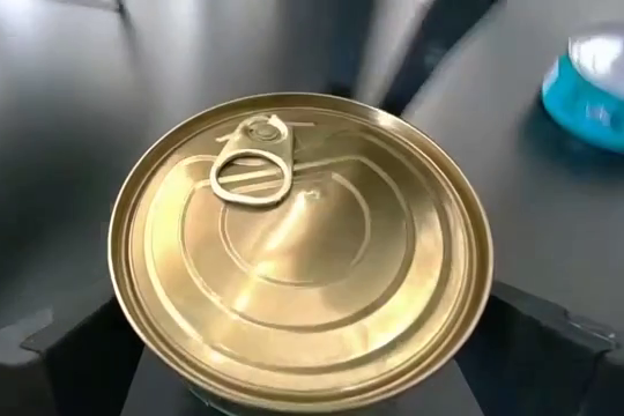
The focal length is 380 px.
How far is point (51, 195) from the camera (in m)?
0.21
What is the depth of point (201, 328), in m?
0.07
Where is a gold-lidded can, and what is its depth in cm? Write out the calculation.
Position in the image: (299, 250)
Opposite edges: (109, 251), (491, 255)
Size in pixels = sqrt((491 - 109)^2 + (255 - 251)^2) = 382 px
Actual size: about 8.1 cm
Distance = focal length * actual size / size in pixels = 380 * 8.1 / 382 = 8.1 cm
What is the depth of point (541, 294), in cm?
16.5
